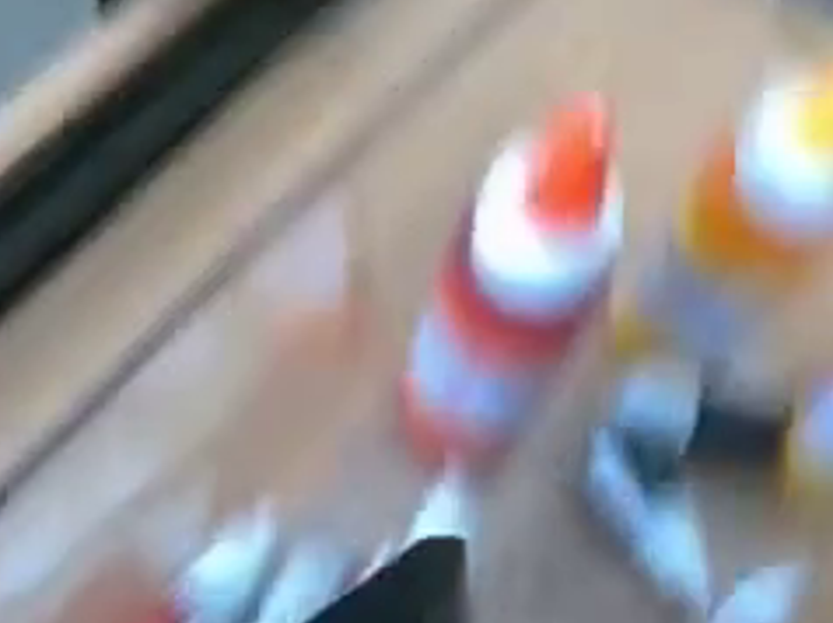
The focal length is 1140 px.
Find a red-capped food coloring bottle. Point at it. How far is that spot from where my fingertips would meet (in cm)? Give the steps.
Where the fingertips would meet: pixel (681, 599), depth ≈ 11.0 cm
Red-capped food coloring bottle: pixel (516, 302), depth ≈ 21.3 cm
Forward = object depth − fingertip depth = 21.3 − 11.0 = 10.3 cm
Right of the fingertips ≈ -2.1 cm
Down from the fingertips ≈ -3.8 cm
Total distance = √(forward² + right² + down²) = √(10.3² + (-2.1)² + (-3.8)²) = 11.2 cm
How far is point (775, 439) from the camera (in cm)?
29.6
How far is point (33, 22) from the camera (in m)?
1.212
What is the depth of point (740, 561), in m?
0.290
